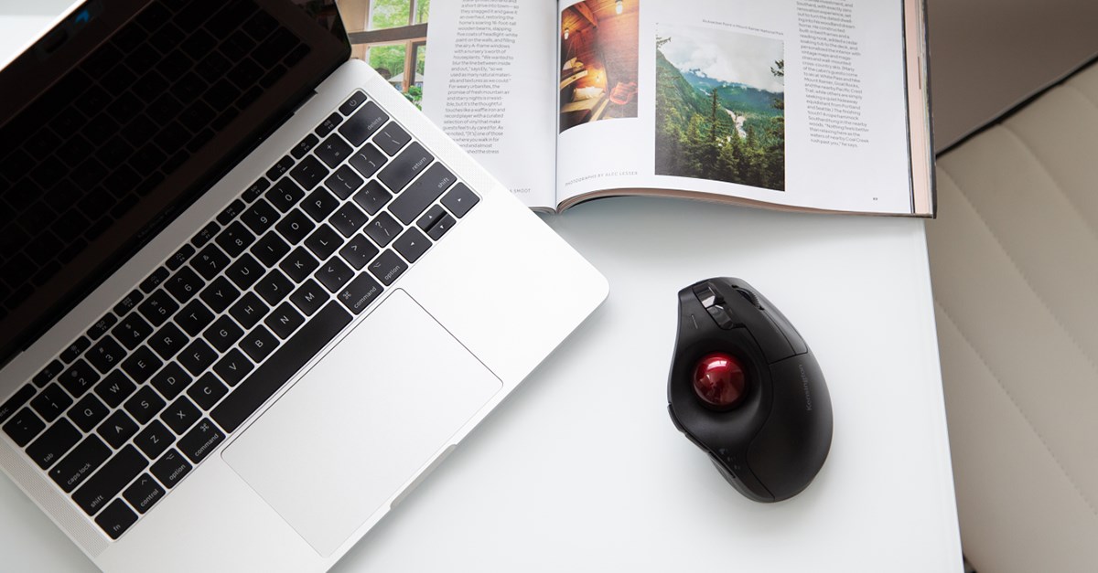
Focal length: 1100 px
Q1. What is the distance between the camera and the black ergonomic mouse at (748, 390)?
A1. Somewhere near 580 millimeters.

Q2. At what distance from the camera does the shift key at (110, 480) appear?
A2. It's about 576 millimeters away.

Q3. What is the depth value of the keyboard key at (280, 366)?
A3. The camera is 596 millimeters from the keyboard key at (280, 366).

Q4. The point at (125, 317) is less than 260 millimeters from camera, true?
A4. No

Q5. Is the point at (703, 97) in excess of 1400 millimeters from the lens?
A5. No

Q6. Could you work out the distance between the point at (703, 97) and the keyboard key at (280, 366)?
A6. Estimated: 287 millimeters.

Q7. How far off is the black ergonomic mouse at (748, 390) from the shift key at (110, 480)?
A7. roughly 338 millimeters

